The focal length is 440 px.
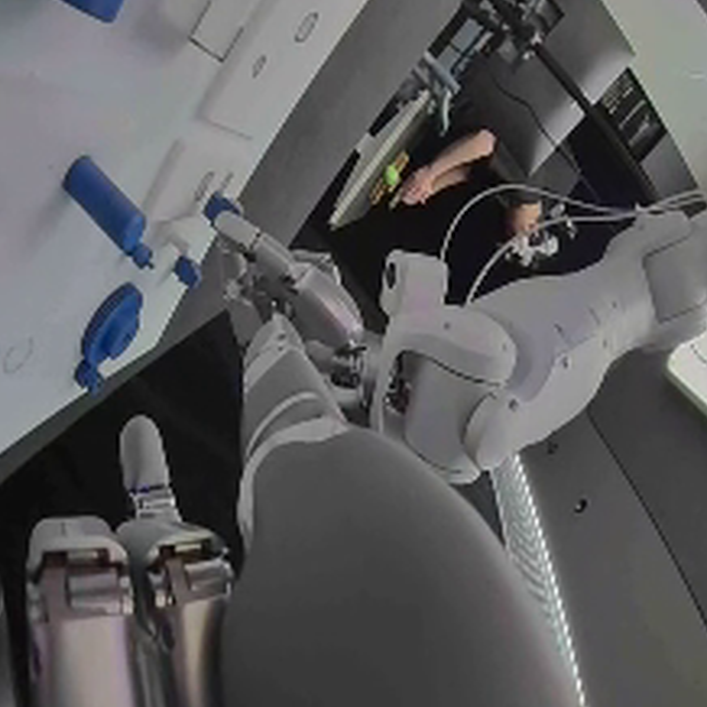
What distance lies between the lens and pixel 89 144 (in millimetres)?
166

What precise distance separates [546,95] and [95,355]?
1642mm

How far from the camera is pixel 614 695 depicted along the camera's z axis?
1.271 metres

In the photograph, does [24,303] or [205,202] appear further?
[205,202]

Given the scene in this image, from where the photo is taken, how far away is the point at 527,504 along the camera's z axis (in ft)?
7.763

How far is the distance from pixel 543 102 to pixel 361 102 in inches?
46.01

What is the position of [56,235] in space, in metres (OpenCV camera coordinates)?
(-0.134, -0.051, 0.173)

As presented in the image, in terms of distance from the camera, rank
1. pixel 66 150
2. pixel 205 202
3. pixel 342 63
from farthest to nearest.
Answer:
pixel 342 63
pixel 205 202
pixel 66 150

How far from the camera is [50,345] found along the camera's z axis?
240mm

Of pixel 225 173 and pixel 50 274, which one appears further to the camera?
pixel 225 173

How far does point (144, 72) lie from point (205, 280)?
0.346m

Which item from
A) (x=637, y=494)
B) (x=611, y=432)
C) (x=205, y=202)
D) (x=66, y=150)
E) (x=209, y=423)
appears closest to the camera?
(x=66, y=150)

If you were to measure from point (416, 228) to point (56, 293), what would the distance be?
2.903 metres

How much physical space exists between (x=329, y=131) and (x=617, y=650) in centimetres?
172.8

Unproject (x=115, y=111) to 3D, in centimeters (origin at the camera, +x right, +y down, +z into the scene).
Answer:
(-10.4, -9.5, 17.7)

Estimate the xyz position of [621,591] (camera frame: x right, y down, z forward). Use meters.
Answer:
(1.136, 0.706, 1.537)

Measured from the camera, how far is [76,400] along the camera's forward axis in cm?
34.3

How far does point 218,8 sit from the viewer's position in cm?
17.4

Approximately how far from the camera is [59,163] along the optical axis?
15.1 centimetres

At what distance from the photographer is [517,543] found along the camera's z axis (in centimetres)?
221.1

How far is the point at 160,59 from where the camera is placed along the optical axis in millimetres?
187

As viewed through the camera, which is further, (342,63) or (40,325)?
(342,63)

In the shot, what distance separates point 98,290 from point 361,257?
2757 mm
